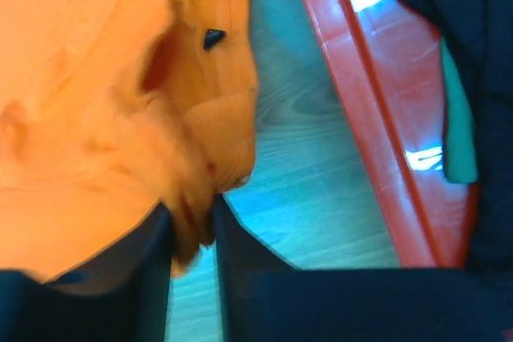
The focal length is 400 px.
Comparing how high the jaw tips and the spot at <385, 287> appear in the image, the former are higher.
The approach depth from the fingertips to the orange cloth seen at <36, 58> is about 15 cm.
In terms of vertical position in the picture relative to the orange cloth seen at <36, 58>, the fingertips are further down.
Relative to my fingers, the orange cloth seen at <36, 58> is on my left.
